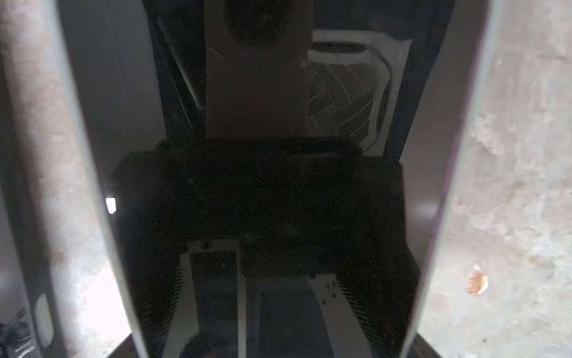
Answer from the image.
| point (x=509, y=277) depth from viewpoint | 4.9 inches |
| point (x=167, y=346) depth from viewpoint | 3.3 inches |
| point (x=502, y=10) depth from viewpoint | 3.7 inches |
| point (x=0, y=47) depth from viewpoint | 3.2 inches |
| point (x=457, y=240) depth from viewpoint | 4.6 inches |
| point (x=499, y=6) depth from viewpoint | 3.6 inches |
